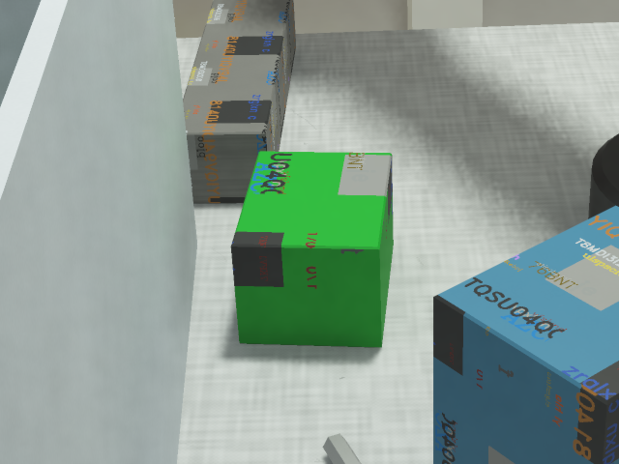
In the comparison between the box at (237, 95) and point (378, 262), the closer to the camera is point (378, 262).
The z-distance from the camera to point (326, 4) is 260 centimetres.
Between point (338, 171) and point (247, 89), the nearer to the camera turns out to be point (338, 171).
